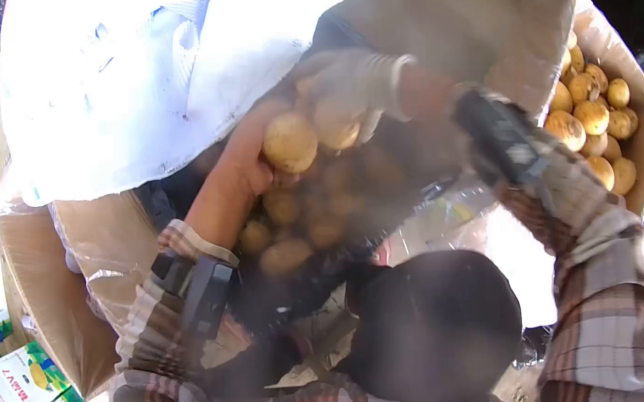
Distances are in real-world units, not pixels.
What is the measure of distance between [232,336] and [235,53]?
0.612 meters

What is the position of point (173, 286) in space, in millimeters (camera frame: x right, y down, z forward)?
(-132, 75, 221)

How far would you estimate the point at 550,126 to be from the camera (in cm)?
30.8

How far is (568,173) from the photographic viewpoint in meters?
0.151

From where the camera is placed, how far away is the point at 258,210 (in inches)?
19.39

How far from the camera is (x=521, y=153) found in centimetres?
14.7

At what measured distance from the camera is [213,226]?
258mm

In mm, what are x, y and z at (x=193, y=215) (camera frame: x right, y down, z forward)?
(-125, 14, 258)

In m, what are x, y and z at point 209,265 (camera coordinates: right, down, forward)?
(-0.089, 0.050, 0.209)

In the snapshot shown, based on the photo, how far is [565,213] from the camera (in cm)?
15.0

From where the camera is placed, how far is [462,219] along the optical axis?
0.298 meters

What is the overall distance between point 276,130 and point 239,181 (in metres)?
0.066

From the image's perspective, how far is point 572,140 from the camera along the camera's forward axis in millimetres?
283

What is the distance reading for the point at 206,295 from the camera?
0.665 ft
